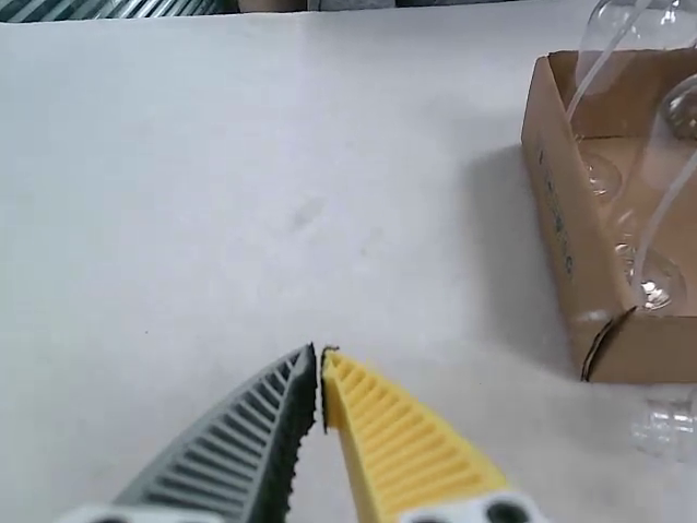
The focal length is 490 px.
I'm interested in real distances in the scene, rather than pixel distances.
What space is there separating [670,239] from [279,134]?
279 millimetres

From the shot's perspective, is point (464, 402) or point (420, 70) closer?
point (464, 402)

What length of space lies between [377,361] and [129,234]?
0.196 metres

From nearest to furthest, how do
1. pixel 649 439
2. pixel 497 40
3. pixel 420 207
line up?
pixel 649 439 → pixel 420 207 → pixel 497 40

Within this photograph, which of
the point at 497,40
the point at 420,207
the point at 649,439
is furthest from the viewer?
the point at 497,40

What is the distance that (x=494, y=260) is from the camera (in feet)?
0.977

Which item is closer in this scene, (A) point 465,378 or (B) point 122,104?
(A) point 465,378

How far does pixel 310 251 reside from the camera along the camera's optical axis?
12.36 inches

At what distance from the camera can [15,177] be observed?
0.388m

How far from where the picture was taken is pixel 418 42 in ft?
1.526

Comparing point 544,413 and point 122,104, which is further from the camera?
point 122,104

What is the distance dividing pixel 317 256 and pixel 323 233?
0.065 feet

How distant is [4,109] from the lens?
0.453m

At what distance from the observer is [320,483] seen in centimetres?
22.8

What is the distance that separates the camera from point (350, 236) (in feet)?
1.046

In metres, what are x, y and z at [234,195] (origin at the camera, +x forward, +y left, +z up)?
(0.353, 0.082, 0.047)

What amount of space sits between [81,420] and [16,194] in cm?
21.1

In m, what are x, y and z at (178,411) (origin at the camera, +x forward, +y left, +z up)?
(0.254, 0.087, -0.077)

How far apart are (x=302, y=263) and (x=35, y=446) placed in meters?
0.169

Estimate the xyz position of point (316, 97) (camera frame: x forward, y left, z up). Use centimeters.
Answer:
(42.0, 2.7, 13.9)

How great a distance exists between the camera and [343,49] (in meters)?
0.466

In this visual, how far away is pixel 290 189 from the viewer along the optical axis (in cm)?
35.2

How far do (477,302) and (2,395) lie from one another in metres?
0.265
